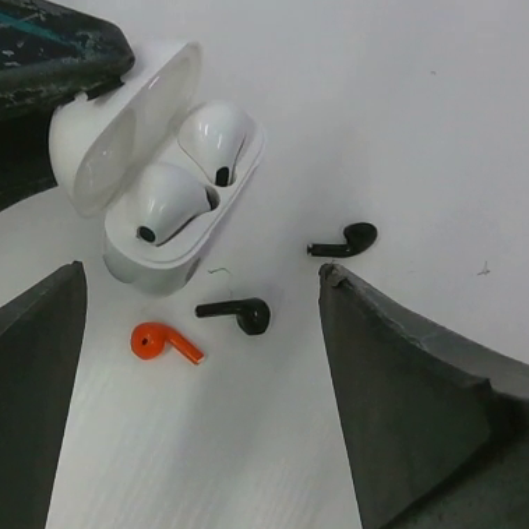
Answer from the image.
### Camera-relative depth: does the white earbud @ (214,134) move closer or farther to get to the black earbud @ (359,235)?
Farther

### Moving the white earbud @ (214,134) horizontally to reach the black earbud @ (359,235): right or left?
Right

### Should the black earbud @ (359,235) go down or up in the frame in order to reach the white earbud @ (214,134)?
Up

